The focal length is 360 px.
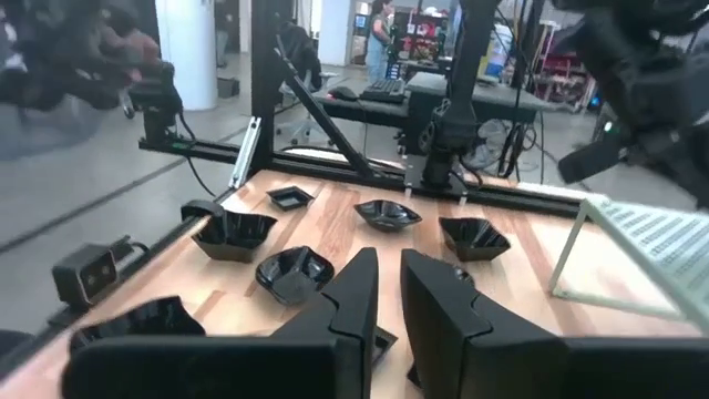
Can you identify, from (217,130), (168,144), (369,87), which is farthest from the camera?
(217,130)

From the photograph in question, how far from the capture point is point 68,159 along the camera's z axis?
269.5 centimetres

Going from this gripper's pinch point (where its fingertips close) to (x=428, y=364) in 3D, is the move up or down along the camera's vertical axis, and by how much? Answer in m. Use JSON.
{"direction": "down", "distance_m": 0.018}

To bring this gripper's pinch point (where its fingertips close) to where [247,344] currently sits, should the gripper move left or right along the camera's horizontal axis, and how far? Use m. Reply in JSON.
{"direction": "left", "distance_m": 0.021}

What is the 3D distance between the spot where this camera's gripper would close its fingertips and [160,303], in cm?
30.8

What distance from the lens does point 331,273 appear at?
421 millimetres

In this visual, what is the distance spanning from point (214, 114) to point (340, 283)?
425.1 cm

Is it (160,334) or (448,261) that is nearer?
(160,334)

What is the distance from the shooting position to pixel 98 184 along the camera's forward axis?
2.368 metres

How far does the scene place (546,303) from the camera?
451mm

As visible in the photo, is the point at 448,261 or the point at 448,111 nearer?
the point at 448,261

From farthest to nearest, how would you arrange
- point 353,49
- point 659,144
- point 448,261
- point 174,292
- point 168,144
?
point 353,49, point 168,144, point 448,261, point 174,292, point 659,144

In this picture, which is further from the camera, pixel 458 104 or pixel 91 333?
pixel 458 104

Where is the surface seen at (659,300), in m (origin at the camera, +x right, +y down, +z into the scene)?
(0.413, 0.133, 0.481)

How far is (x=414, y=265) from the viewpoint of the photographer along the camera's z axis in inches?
3.60

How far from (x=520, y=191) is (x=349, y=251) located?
1.442 feet

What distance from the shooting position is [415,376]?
30.8 centimetres

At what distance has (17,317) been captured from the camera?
1.325m

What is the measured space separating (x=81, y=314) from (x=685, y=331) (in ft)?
2.215

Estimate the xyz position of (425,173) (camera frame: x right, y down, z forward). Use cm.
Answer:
(14.2, -5.8, 71.9)

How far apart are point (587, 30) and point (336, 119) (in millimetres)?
1019

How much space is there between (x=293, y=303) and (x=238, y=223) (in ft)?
0.543

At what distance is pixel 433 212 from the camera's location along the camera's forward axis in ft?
2.159

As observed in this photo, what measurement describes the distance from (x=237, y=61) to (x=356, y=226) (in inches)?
187.83

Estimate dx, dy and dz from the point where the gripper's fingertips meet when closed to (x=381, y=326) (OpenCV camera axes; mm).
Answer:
(18, 115, 278)

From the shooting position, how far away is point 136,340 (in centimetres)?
3.5

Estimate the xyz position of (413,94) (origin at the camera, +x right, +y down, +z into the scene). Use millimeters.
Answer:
(195, -357, 1188)
